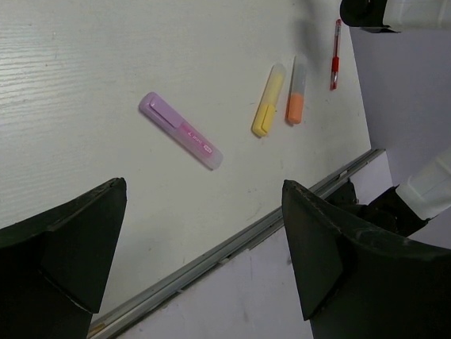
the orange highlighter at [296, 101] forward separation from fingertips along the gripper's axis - 28.0cm
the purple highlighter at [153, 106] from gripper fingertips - 18.3cm
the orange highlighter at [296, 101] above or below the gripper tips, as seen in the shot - Above
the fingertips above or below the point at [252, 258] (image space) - Above
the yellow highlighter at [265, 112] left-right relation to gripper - Right
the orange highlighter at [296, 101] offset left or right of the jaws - Right by 12.9cm
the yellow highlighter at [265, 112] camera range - 43.1cm
